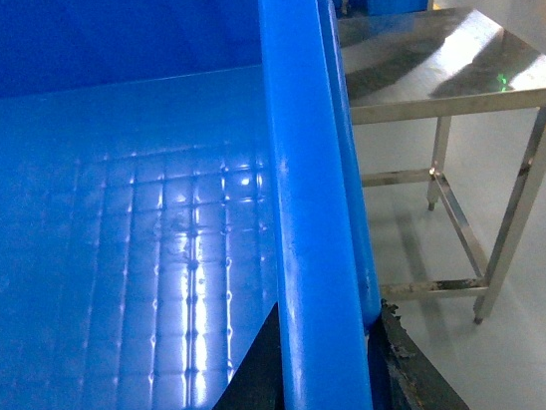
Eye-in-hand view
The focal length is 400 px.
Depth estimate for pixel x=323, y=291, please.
Pixel x=323, y=291 has a depth from the camera of 0.073 m.
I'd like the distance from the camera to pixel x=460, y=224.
Pixel x=460, y=224 sits 1.165 m from the camera.
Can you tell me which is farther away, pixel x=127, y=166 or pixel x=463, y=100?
Depth comparison of pixel x=127, y=166 and pixel x=463, y=100: the farther is pixel x=463, y=100.
